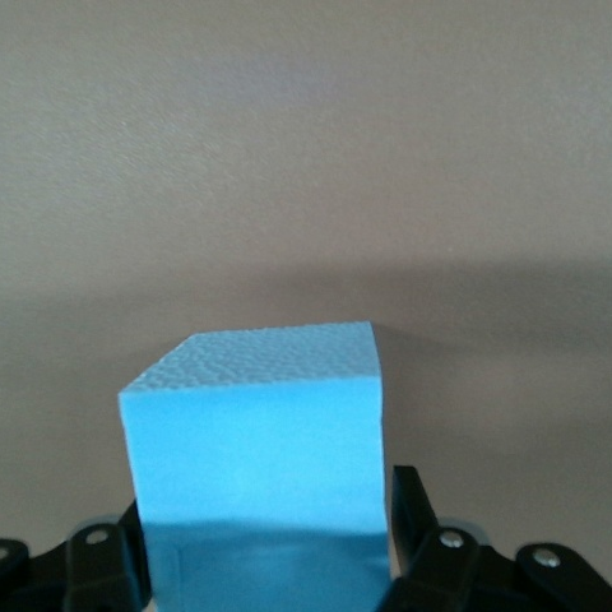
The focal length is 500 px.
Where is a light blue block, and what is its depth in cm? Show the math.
Location: (251, 426)
Edges: (133, 476), (383, 466)
Span in the image = √((383 - 133)² + (476 - 466)²) = 250 px
True span ≈ 5.7 cm
Depth = focal length × true span / span in the image = 500 × 5.7 / 250 = 11.4 cm
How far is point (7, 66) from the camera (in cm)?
15.2
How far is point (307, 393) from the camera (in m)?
0.109
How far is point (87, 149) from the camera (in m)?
0.155
